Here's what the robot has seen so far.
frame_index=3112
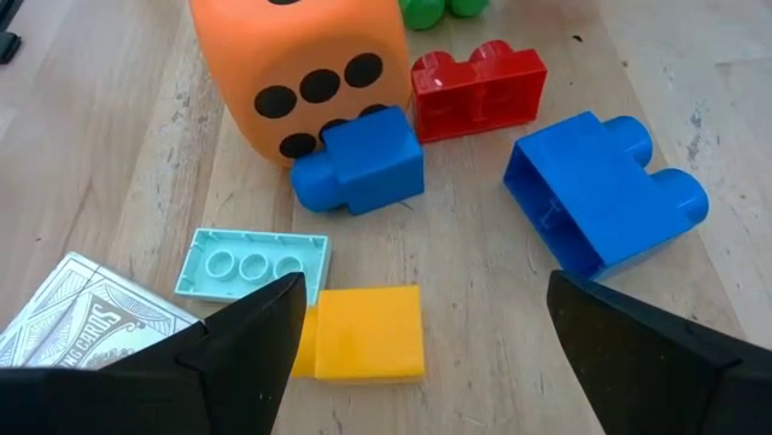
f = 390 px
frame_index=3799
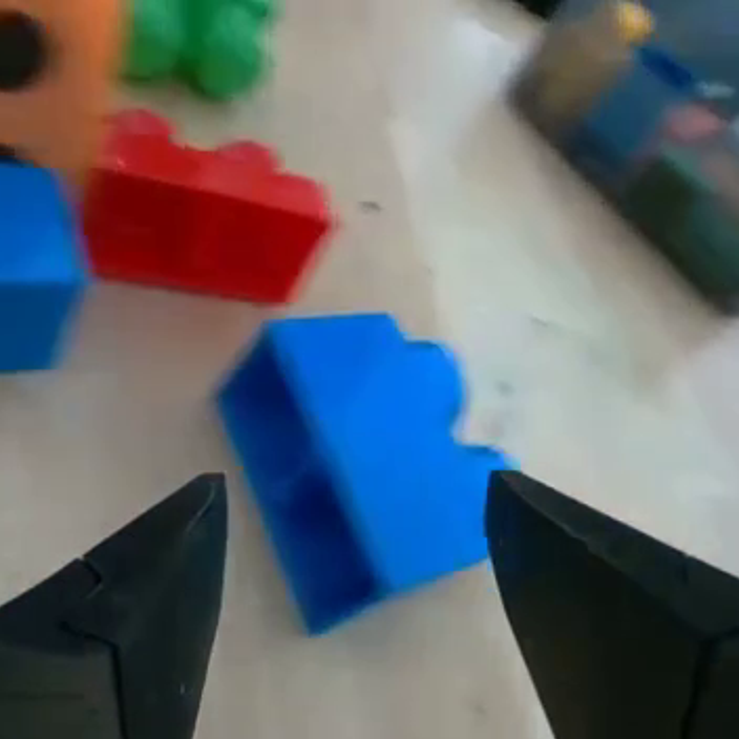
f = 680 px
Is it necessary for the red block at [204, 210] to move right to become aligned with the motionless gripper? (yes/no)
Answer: yes
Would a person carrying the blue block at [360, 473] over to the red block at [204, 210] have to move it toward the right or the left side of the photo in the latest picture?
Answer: left
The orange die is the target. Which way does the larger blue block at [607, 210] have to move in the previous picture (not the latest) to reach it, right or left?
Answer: left
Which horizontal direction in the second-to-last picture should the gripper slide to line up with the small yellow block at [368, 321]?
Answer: left
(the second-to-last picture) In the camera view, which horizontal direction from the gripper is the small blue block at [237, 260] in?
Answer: left
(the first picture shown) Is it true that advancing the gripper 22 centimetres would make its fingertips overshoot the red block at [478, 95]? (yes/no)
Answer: yes
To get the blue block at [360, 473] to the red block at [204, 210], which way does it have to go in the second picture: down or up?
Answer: up
